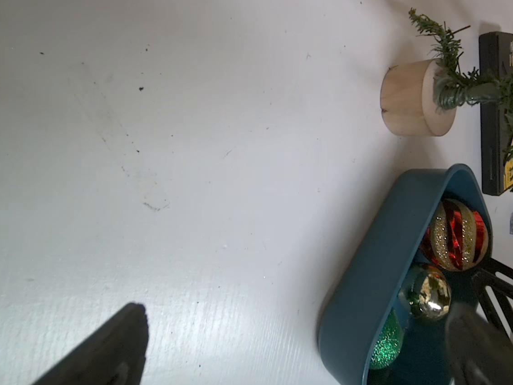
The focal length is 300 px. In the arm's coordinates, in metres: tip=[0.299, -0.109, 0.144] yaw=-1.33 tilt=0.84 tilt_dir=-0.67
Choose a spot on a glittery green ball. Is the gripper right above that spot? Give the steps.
Glittery green ball: pixel (388, 346)
Spot straight below the gripper: (163, 233)
Error right in the picture ≈ 0.178 m
Error up in the picture ≈ -0.117 m
Picture right, in the arm's axes = (cos(yaw), sin(yaw)) = (cos(-1.33), sin(-1.33)) = (0.238, -0.971)
Picture up, in the arm's axes = (-sin(yaw), cos(yaw)) = (0.971, 0.238)
Move = error right × picture right + error up × picture up = 0.178 × (0.238, -0.971) + (-0.117) × (0.971, 0.238) = (-0.071, -0.201) m
Goal = tip + move = (0.299, -0.109) + (-0.071, -0.201) = (0.228, -0.310) m
Length of the move = √((-0.071)² + (-0.201)²) = 0.213 m
Lined up (within 0.02 m)? 0.213 ≥ 0.02, so no
